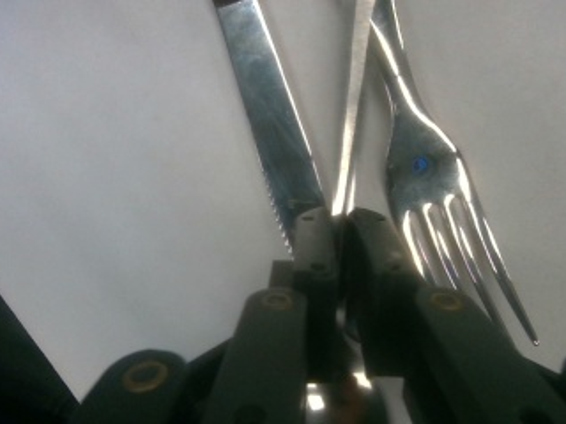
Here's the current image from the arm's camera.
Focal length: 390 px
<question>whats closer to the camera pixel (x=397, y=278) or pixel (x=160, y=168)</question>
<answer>pixel (x=397, y=278)</answer>
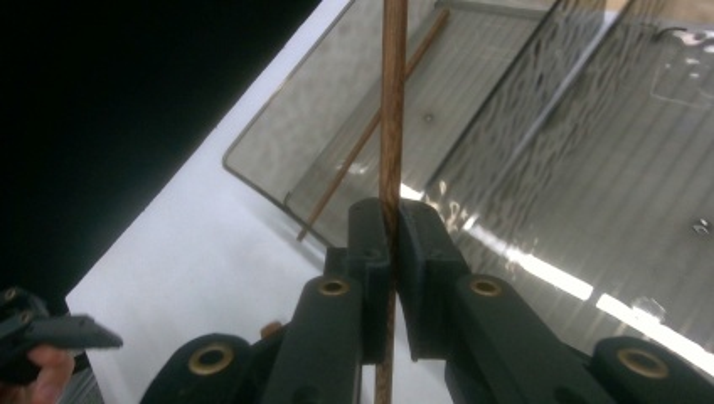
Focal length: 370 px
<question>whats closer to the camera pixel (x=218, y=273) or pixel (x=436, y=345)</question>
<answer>pixel (x=436, y=345)</answer>
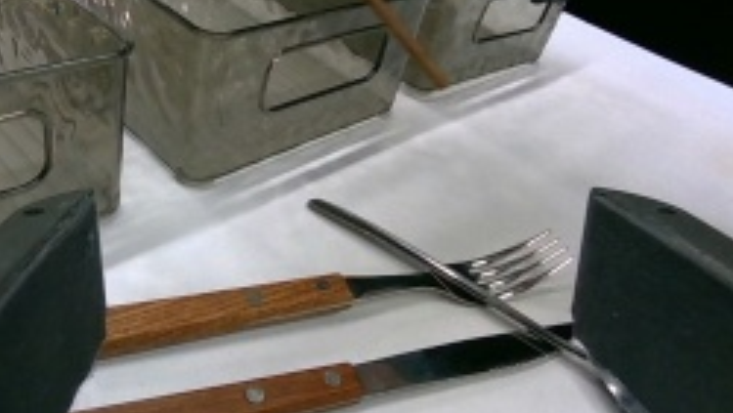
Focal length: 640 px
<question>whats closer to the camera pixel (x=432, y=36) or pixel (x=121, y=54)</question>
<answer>pixel (x=121, y=54)</answer>
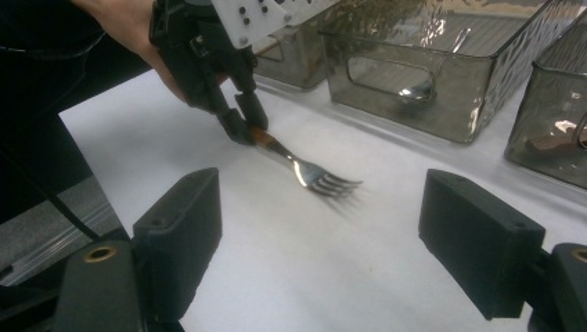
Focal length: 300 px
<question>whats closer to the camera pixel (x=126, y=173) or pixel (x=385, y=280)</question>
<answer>pixel (x=385, y=280)</answer>
